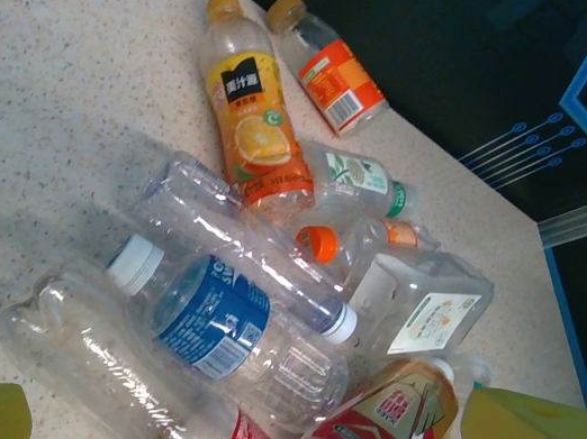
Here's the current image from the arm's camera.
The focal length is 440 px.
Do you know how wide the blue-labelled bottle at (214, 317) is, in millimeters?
About 58 millimeters.
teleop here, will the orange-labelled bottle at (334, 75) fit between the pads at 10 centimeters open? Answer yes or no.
Yes.
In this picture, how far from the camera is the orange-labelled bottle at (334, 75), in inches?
About 17.2 inches.
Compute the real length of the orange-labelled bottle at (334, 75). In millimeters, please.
About 155 millimeters.
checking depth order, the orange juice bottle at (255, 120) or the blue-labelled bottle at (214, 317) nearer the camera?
The blue-labelled bottle.
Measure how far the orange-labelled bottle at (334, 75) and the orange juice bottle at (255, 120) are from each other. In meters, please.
About 0.158 meters.
